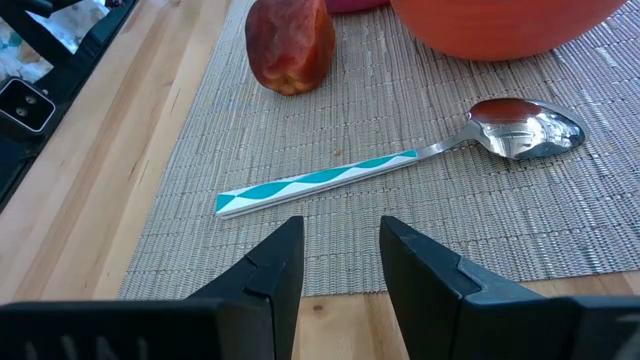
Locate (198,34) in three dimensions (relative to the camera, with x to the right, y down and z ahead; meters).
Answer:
(-0.138, -0.167, 0.373)

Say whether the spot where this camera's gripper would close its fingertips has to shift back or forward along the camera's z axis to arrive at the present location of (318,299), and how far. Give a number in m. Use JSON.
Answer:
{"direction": "forward", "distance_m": 0.047}

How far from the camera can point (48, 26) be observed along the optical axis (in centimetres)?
245.6

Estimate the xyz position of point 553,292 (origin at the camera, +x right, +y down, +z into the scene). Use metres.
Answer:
(0.094, 0.045, 0.128)

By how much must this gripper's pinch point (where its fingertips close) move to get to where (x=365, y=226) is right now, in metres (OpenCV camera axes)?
(0.014, 0.006, 0.060)

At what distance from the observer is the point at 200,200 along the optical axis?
0.218 m

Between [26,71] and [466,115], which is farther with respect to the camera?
[26,71]

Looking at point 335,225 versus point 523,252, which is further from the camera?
point 335,225

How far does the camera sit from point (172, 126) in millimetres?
279

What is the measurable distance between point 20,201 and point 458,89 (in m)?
0.370

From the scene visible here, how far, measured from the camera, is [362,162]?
0.180 metres

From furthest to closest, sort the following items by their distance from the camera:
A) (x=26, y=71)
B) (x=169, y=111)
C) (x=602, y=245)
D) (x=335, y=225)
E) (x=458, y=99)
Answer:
(x=26, y=71) → (x=169, y=111) → (x=458, y=99) → (x=335, y=225) → (x=602, y=245)

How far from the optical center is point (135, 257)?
20.7 cm

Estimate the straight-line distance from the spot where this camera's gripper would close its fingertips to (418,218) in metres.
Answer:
0.066

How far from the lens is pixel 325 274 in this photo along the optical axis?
0.530 ft

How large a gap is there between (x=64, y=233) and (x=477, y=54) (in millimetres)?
309

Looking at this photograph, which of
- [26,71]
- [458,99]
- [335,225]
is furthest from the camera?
[26,71]

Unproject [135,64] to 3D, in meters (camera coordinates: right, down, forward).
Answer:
(-0.216, -0.135, 0.380)

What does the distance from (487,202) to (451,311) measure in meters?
0.110

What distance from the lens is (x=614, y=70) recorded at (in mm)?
175

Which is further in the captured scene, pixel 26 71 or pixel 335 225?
pixel 26 71

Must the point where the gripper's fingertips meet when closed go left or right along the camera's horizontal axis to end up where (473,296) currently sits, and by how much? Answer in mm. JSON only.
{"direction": "right", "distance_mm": 18}

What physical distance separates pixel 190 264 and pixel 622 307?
0.633ft

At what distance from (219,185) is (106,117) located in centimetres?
19.4

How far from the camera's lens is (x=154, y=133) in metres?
0.282

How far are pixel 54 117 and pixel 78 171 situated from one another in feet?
0.357

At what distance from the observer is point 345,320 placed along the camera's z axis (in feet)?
0.482
